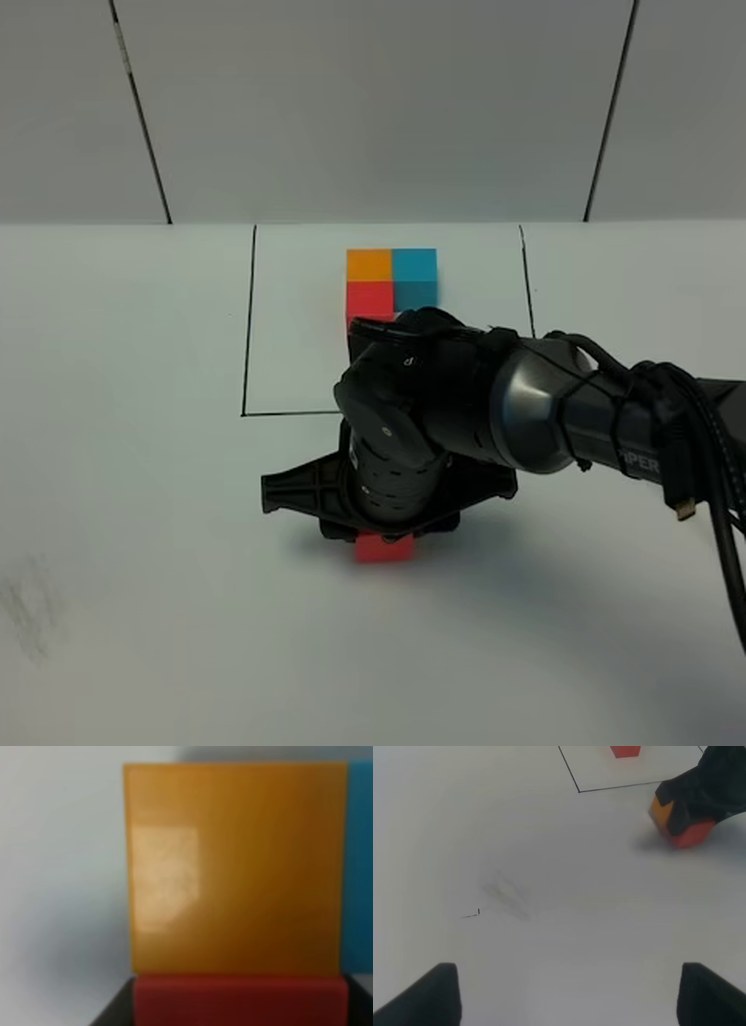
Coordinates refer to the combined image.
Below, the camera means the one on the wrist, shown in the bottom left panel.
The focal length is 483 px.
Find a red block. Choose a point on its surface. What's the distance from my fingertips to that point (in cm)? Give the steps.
Where the fingertips would meet: at (226, 995), depth ≈ 12.0 cm
Red block: at (240, 1017), depth ≈ 11.4 cm
Ahead = object depth − fingertip depth = 11.4 − 12.0 = -0.6 cm
Right of the fingertips ≈ 0.3 cm
Down from the fingertips ≈ 0.4 cm
Total distance = √(ahead² + right² + down²) = √((-0.6)² + 0.3² + 0.4²) = 0.8 cm
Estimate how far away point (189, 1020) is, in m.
0.114
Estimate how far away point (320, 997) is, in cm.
11.2
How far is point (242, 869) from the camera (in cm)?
10.9
